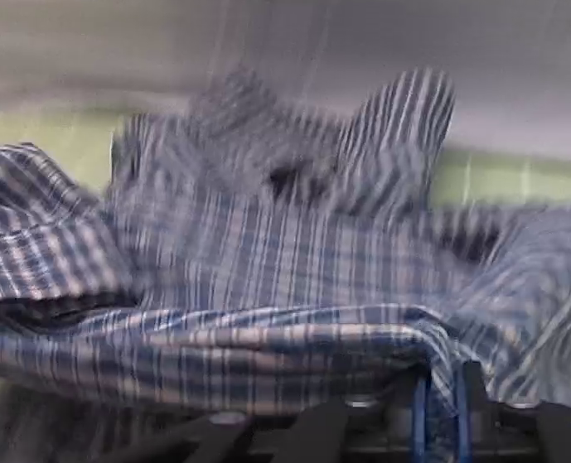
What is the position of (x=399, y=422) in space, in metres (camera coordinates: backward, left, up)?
(-0.101, -0.018, -0.033)

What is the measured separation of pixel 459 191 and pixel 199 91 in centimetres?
20.8

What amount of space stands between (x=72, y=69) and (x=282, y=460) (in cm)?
44.9

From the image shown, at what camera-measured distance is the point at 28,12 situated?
17.30 inches

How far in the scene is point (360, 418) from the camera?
98 millimetres

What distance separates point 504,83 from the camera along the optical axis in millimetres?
400

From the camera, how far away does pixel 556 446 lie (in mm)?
76

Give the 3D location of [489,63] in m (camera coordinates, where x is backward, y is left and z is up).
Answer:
(-0.395, -0.135, 0.116)

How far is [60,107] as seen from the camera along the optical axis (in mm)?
488

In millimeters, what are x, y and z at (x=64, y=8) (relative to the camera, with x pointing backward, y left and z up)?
(-433, 177, 164)

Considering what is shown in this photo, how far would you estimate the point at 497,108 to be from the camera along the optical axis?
41.2cm

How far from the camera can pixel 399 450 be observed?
0.303 feet

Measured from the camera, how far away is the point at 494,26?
378 millimetres

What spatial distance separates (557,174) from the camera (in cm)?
39.9
